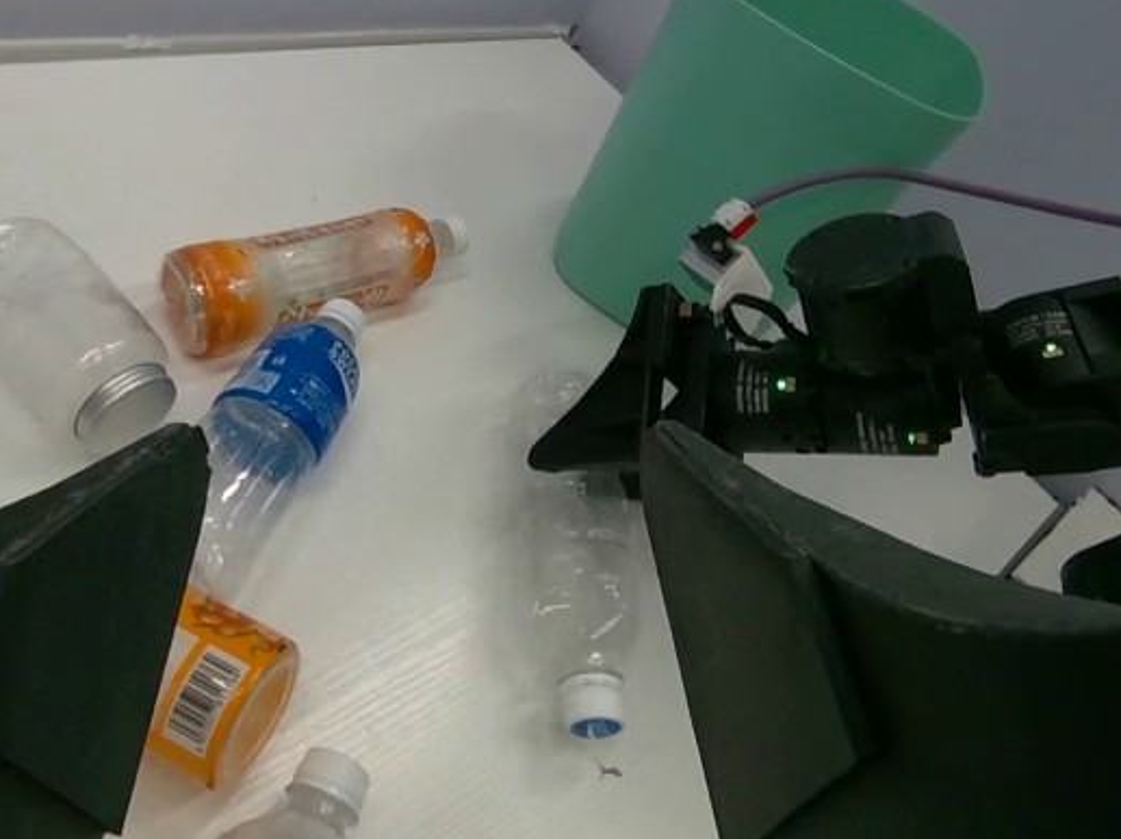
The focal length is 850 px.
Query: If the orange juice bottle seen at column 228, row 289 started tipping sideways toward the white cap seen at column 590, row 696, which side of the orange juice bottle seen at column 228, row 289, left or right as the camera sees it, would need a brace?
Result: right
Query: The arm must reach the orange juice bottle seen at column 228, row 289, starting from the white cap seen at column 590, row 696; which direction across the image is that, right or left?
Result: left
